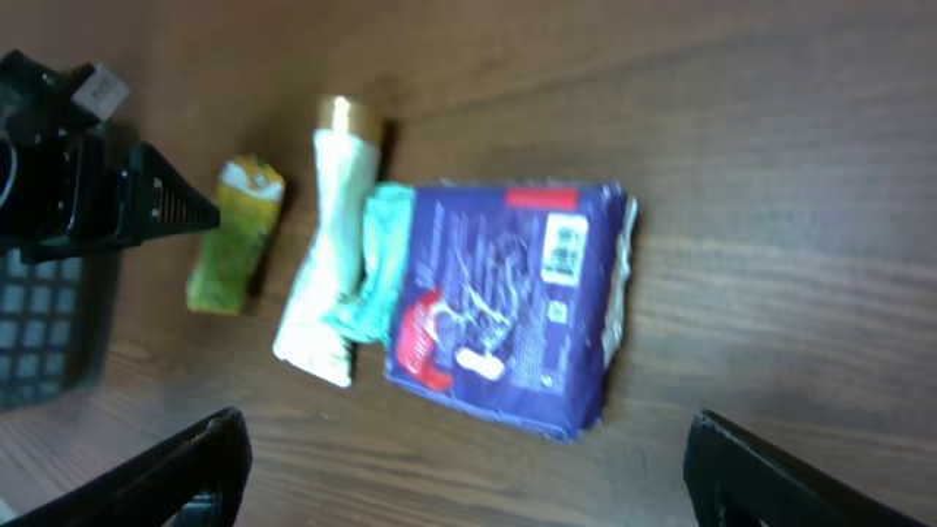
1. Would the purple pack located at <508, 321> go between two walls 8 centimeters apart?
no
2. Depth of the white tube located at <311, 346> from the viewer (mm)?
Looks like 370 millimeters.
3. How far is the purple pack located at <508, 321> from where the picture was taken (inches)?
The camera is 9.6 inches from the purple pack located at <508, 321>.
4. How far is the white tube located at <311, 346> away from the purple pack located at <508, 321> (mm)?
About 193 millimeters apart.
